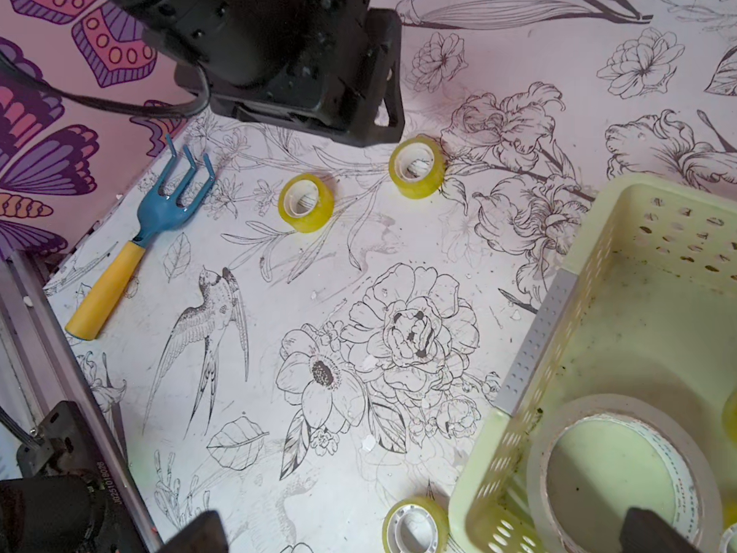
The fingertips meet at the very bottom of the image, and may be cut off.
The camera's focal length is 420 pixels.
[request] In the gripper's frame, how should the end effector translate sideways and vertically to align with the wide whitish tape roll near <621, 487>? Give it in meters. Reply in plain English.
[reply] You'd move 0.123 metres right and 0.128 metres down.
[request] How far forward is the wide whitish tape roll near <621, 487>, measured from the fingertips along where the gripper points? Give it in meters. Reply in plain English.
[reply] Roughly 0.125 metres ahead of the tips.
